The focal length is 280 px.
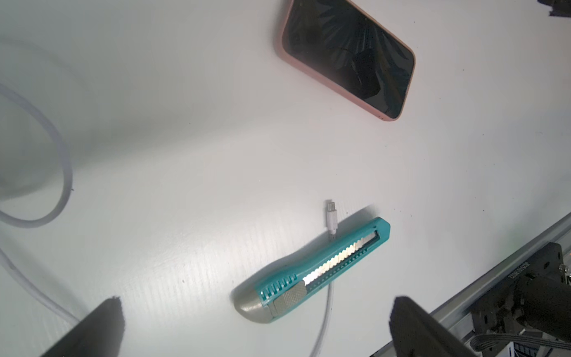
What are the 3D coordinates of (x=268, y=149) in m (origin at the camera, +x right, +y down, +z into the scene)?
(-0.016, -0.024, 0.233)

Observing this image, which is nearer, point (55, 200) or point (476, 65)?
point (55, 200)

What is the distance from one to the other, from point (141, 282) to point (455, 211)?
0.344 metres

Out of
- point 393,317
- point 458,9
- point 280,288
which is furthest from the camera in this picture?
point 458,9

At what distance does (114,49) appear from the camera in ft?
0.560

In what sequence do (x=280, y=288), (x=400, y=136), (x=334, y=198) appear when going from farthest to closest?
(x=400, y=136) > (x=334, y=198) > (x=280, y=288)

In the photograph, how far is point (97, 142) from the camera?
6.80 inches

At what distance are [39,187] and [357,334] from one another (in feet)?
0.983

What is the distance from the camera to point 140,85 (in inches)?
7.12

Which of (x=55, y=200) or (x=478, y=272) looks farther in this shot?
(x=478, y=272)

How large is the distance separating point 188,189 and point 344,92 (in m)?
0.159

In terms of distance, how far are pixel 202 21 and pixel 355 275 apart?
25.8cm

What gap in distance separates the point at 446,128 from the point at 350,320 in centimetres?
22.5

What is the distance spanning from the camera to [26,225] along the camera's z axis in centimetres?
15.9

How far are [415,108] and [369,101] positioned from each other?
7.4cm

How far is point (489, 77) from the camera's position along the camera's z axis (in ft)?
1.209

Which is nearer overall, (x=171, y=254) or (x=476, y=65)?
(x=171, y=254)

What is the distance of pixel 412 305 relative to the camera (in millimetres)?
94

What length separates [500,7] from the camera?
1.208ft

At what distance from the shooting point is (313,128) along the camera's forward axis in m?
0.253

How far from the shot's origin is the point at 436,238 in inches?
13.61

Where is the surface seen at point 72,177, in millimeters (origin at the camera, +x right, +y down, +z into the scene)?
(-140, 0, 168)

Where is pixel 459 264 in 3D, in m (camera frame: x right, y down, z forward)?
(0.206, 0.094, 0.370)
